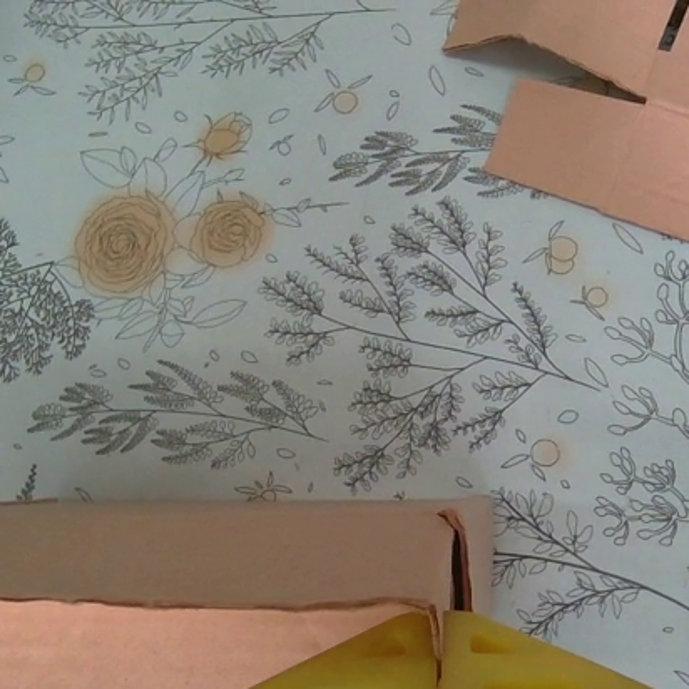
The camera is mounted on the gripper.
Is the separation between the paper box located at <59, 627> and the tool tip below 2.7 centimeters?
No.
